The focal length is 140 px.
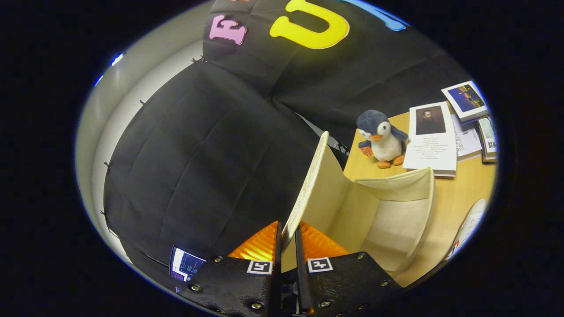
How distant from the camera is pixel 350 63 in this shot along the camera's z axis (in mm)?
429

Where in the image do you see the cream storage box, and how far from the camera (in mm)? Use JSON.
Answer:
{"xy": [396, 220], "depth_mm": 284}

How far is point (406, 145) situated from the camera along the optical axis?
14.00 inches

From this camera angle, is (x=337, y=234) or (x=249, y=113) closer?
(x=337, y=234)

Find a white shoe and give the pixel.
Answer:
(469, 226)

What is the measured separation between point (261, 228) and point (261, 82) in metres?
1.087

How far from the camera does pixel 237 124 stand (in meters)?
0.809

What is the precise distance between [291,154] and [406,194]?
762 millimetres

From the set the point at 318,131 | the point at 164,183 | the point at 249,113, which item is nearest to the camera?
the point at 164,183

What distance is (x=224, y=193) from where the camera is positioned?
0.758m

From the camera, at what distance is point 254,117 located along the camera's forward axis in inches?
33.61

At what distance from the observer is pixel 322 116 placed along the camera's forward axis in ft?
2.978

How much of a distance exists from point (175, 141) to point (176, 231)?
24.25 inches

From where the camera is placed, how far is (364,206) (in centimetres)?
32.5

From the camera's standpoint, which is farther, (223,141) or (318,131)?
(318,131)

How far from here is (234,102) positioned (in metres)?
0.796

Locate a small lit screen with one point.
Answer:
(187,264)

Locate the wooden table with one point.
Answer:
[463, 193]

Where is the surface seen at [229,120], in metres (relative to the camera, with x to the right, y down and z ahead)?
(-0.345, -0.299, 0.790)

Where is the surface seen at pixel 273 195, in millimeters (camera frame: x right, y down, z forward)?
(-83, 225, 889)

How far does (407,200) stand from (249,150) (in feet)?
2.674

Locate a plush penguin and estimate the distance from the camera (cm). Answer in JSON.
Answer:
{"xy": [381, 138], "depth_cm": 35.3}
